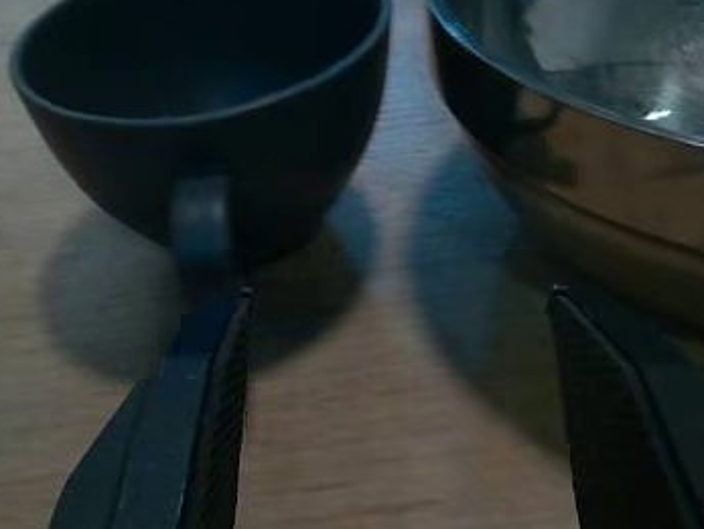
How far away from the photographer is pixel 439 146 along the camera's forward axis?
27.6 centimetres

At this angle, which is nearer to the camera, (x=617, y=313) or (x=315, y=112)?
(x=617, y=313)

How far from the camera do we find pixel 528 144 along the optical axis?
168 millimetres

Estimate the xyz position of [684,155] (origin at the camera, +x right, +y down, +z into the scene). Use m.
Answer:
(0.056, -0.019, 0.142)

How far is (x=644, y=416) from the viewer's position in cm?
8.1

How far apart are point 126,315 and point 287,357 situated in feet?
0.159

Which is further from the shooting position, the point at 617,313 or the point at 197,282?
the point at 197,282

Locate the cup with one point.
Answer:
(207, 86)

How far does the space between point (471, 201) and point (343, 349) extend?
0.069 metres

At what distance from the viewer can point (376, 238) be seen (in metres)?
0.244

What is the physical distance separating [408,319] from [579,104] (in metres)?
0.083

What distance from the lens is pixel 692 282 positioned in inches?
6.50

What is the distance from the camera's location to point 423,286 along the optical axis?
0.744 ft

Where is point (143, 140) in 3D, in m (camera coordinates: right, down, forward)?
(-0.045, -0.027, 0.175)

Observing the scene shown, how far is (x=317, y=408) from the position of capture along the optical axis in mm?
198

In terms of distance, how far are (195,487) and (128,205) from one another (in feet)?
0.430

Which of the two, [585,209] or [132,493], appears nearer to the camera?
[132,493]

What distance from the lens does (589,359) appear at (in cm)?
9.5
